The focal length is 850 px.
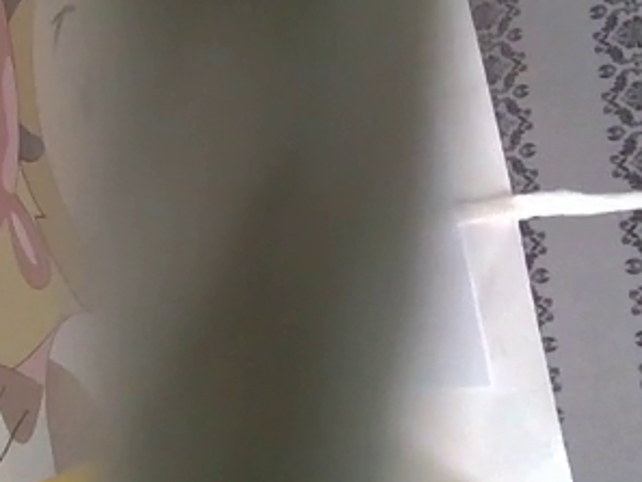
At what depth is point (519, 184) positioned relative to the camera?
825 millimetres

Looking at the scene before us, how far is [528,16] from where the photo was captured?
2.798 ft

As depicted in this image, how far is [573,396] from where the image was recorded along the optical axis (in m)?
0.763

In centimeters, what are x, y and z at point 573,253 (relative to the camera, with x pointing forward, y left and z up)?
(78.7, -21.6, -0.9)

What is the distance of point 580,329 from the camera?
0.772m

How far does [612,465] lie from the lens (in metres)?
0.737

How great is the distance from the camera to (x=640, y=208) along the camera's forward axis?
767 millimetres

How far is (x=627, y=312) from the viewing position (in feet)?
2.479

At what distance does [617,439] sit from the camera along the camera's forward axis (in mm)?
740

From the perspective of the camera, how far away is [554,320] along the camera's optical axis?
0.783 m
